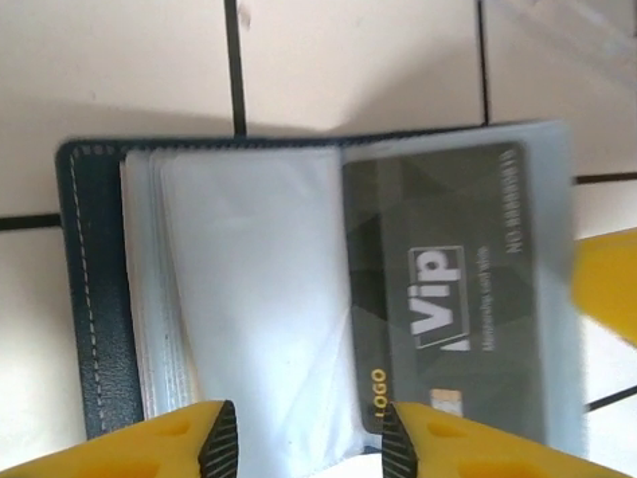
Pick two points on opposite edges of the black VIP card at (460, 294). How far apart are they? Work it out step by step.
Real span ≈ 5.4 cm
Edge pixels: (352, 302), (533, 290)
Apparent span = √((533 − 352)² + (302 − 290)²) = 181 px
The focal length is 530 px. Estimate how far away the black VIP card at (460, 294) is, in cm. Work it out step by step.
Distance = focal length × real span ÷ apparent span = 530 × 5.4 ÷ 181 = 15.8 cm
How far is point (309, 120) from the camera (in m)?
0.168
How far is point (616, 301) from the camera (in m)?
0.118
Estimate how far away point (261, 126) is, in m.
0.161
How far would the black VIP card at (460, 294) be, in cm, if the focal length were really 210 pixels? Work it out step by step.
Distance = focal length × real span ÷ apparent span = 210 × 5.4 ÷ 181 = 6.3 cm
